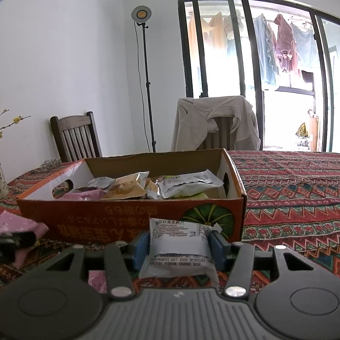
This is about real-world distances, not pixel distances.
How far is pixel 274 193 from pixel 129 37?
2.108 meters

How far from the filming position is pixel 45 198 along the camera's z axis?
29.6 centimetres

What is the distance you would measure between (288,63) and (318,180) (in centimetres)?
315.7

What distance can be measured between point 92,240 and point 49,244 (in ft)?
0.267

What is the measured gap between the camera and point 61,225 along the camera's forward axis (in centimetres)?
22.5

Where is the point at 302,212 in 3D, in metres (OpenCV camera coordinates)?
(0.207, 0.062, 0.248)

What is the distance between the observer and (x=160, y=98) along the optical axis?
186.7 centimetres

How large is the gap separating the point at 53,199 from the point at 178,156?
0.855 feet

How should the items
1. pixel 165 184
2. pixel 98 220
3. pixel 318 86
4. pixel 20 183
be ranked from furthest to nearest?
pixel 318 86
pixel 20 183
pixel 165 184
pixel 98 220

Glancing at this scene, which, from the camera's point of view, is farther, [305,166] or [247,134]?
[247,134]

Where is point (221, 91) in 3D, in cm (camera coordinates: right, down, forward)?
(53.6, -85.5, 191.5)

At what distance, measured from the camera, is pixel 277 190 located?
33.1 cm

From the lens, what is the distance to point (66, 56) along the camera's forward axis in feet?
3.013

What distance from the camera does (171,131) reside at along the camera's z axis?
1941 millimetres

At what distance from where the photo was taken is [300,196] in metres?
0.294

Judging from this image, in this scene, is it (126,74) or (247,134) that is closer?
(247,134)

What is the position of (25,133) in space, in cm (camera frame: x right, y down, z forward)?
(-65.6, -18.2, 69.2)

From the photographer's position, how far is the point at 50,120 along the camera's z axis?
2.749 ft

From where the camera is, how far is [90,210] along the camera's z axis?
20.4 centimetres

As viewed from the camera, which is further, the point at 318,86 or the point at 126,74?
the point at 318,86

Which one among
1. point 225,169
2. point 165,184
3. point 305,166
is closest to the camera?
point 165,184

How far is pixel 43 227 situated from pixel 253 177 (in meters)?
0.406

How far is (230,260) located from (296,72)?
3666 mm
